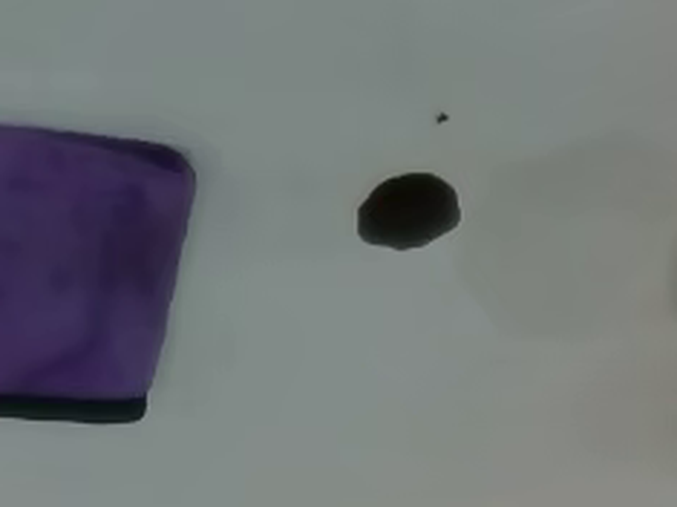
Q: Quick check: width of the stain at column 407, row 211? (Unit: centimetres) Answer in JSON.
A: {"estimate_cm": 3.5}
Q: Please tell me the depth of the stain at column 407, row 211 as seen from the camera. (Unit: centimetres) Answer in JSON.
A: {"estimate_cm": 60.9}
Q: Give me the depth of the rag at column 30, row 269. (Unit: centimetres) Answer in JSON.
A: {"estimate_cm": 59.9}
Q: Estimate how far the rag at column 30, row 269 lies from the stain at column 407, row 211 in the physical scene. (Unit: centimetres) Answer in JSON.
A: {"estimate_cm": 13.2}
